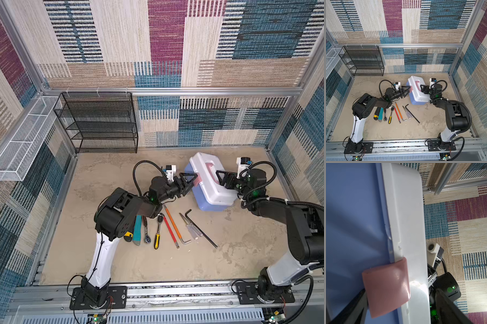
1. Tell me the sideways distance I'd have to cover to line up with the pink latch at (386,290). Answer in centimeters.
Just about 1.4 centimeters left.
